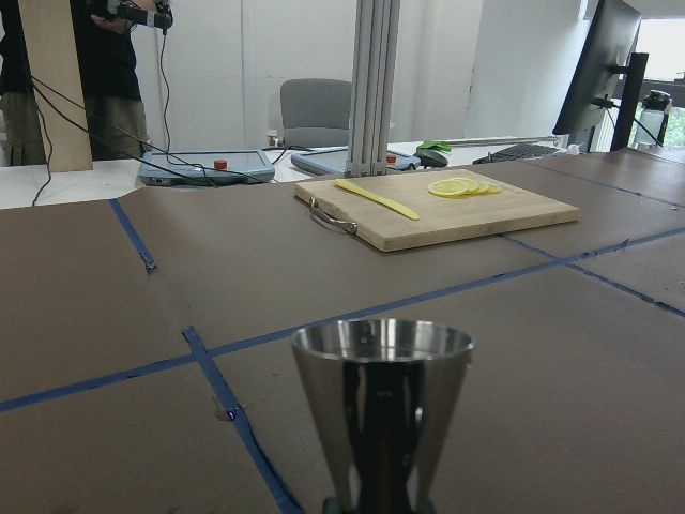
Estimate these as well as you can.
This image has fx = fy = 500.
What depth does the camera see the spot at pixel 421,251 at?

560 mm

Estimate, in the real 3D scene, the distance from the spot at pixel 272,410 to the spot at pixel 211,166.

944 mm

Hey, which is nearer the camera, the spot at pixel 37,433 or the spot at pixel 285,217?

the spot at pixel 37,433

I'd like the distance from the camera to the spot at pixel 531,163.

1043 mm

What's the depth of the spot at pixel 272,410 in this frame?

307 mm

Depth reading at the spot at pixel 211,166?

1159 mm

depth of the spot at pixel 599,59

1205 mm

